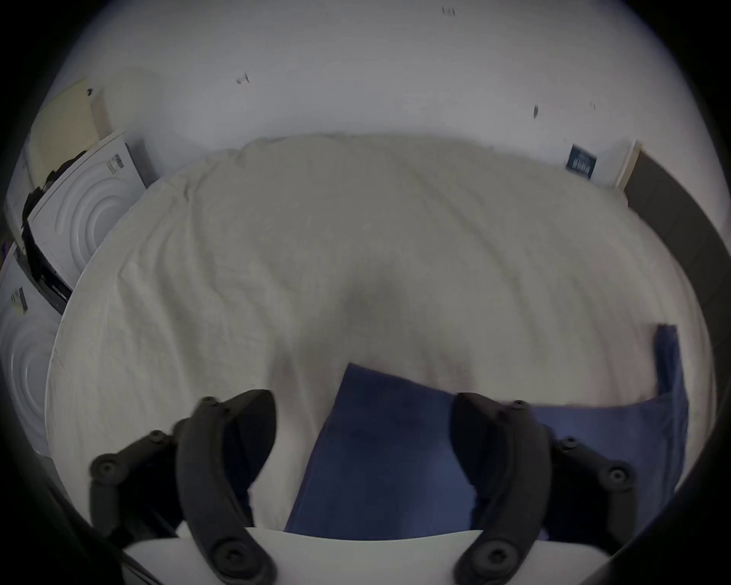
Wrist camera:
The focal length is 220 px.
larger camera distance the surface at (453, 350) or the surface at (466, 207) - The surface at (466, 207)
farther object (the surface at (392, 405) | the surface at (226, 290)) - The surface at (226, 290)
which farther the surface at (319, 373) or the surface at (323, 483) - The surface at (319, 373)
